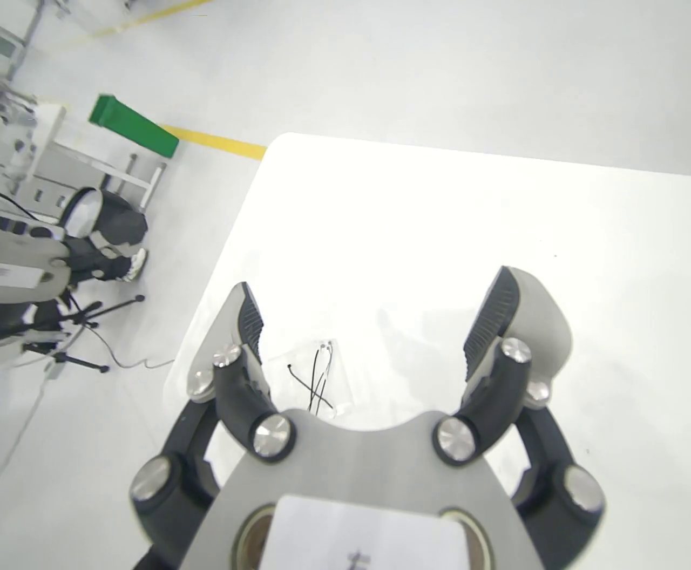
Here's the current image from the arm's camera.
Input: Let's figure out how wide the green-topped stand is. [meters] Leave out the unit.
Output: 0.21
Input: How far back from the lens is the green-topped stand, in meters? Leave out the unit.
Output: 1.84
